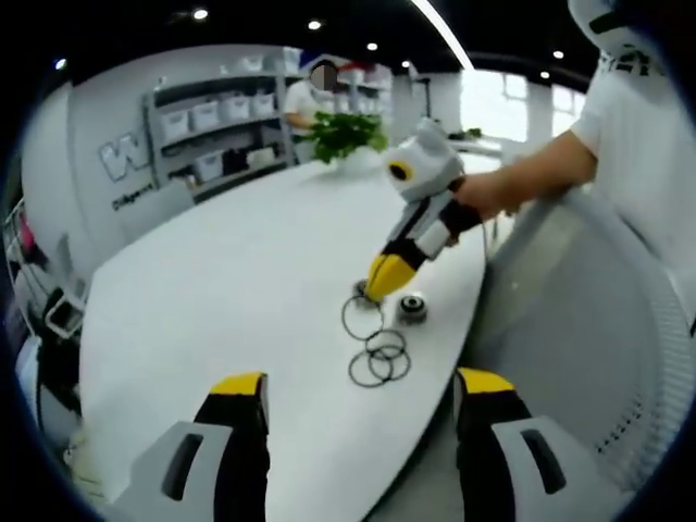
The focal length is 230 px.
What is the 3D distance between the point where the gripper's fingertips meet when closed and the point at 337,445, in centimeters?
10.6

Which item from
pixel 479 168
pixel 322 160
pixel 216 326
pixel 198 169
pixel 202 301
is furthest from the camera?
pixel 198 169

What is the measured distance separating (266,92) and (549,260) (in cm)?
314.0

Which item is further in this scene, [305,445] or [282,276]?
[282,276]

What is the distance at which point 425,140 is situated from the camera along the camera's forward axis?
0.201 meters

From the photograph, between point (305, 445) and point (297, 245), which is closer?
point (305, 445)

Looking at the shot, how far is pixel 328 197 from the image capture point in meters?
0.705

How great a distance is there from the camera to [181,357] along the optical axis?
0.233 meters

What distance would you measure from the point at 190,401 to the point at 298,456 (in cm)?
14.3

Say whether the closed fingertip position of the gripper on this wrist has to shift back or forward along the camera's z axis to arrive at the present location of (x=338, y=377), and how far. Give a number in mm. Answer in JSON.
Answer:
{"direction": "forward", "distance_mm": 102}

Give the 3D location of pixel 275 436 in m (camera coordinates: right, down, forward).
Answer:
(-0.074, 0.155, 0.163)

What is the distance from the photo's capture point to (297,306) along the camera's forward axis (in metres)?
0.310

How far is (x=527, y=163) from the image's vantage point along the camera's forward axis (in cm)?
22.2

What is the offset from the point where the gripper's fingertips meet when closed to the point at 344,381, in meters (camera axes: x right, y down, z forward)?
(-0.015, 0.055, 0.099)

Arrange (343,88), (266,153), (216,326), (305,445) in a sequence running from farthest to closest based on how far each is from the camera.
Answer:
(343,88), (266,153), (216,326), (305,445)

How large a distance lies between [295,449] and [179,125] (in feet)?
7.564

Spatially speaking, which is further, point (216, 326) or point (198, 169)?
point (198, 169)

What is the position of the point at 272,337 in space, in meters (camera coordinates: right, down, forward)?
(-0.103, 0.086, 0.265)

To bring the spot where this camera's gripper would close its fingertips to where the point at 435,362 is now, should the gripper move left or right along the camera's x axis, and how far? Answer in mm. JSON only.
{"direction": "right", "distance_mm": 81}

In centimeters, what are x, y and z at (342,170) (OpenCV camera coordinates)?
(-5.9, -41.9, 93.1)

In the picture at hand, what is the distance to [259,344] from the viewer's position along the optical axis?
0.842ft

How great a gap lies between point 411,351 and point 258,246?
0.383 metres

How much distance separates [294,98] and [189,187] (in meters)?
1.215

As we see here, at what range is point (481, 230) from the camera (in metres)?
0.458

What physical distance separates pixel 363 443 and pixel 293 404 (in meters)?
0.079

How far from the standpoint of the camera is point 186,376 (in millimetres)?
209

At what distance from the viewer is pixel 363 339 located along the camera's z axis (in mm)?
255
